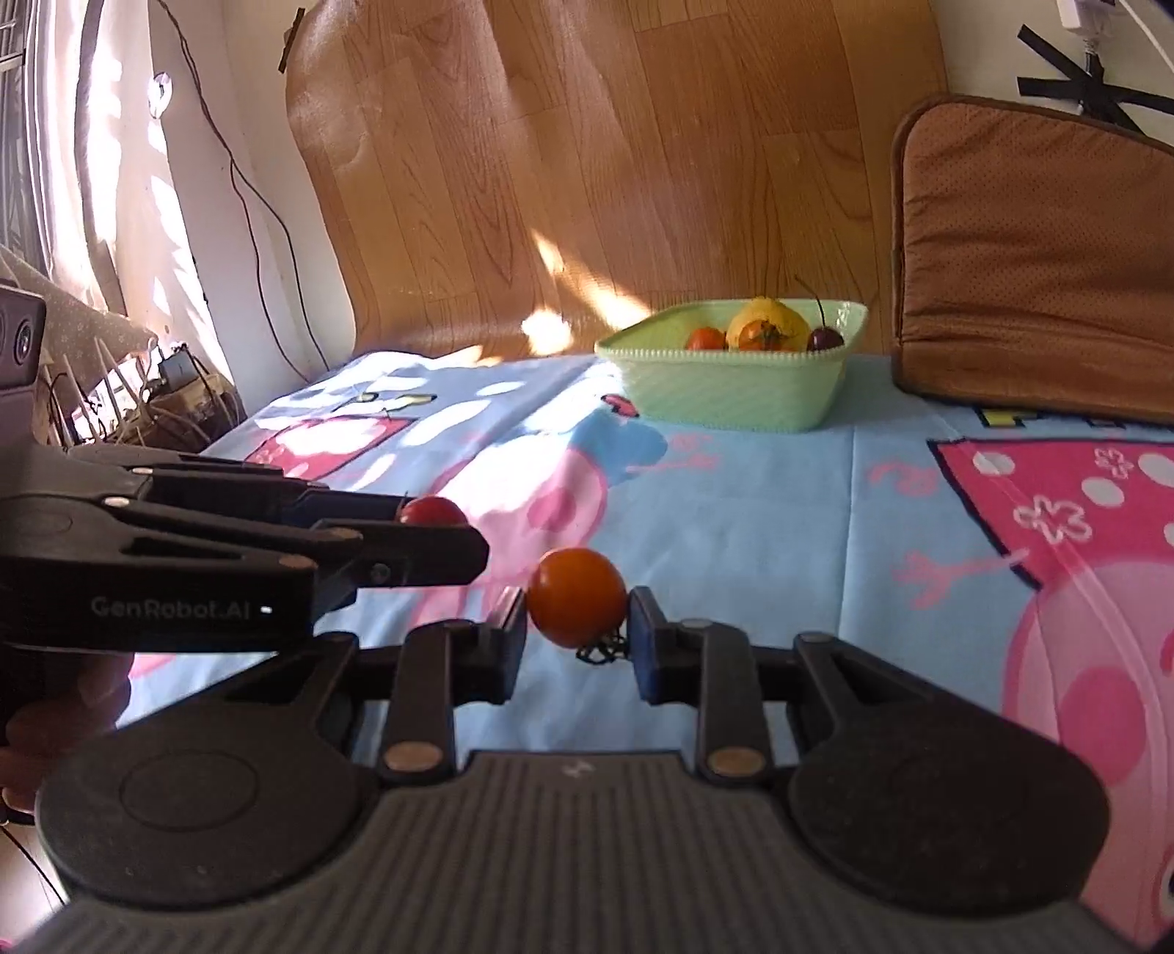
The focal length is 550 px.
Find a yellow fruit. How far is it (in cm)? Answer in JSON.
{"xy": [792, 329], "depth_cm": 34.8}
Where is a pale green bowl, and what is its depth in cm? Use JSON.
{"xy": [789, 392], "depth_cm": 29.1}
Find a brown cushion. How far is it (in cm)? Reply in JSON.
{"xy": [1004, 230], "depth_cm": 31.2}
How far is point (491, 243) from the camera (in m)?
0.575
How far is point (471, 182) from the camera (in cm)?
53.8
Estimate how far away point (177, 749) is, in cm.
4.8
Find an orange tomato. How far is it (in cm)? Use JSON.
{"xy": [577, 597], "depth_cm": 13.4}
